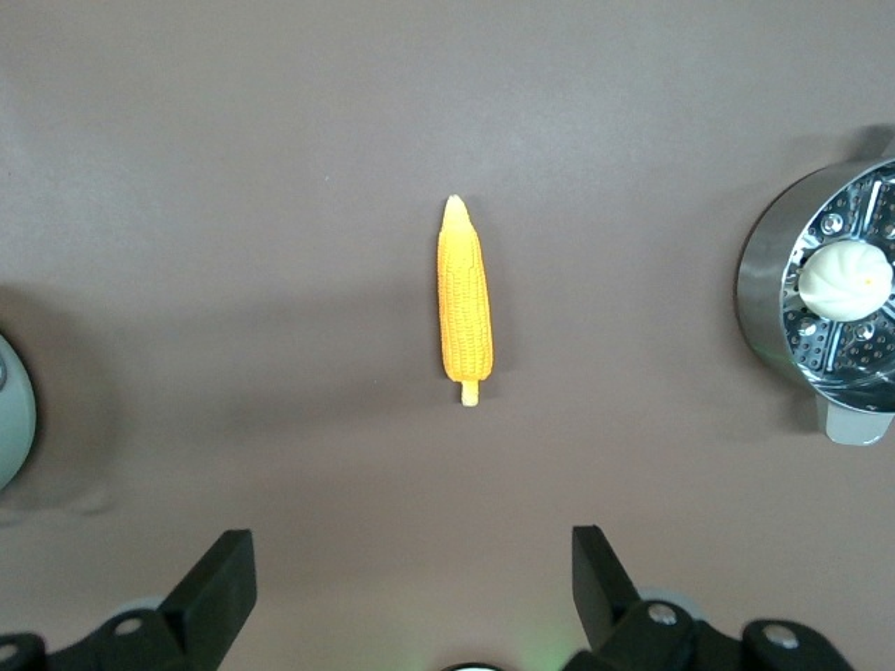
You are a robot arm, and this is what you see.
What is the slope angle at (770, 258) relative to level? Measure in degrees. 82°
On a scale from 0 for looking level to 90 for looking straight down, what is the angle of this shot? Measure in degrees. 76°
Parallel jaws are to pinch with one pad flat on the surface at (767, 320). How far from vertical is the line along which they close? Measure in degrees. 82°
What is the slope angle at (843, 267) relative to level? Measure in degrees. 31°
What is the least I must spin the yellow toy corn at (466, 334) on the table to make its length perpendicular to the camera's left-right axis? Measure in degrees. 7°
